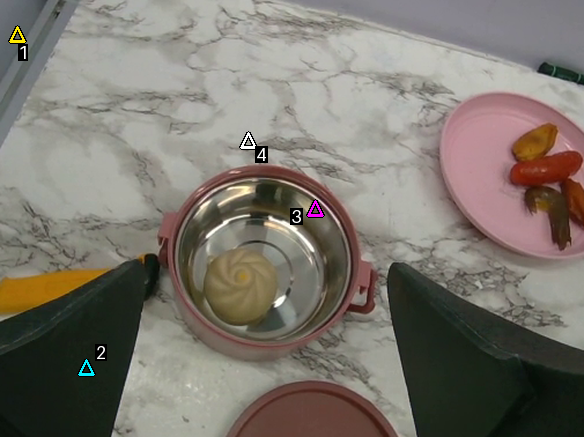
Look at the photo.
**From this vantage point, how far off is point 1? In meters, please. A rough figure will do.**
0.49 m

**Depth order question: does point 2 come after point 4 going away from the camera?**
Nope

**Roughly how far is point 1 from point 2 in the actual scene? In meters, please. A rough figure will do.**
0.52 m

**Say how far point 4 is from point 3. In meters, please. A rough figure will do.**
0.12 m

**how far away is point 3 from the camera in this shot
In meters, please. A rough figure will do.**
0.38 m

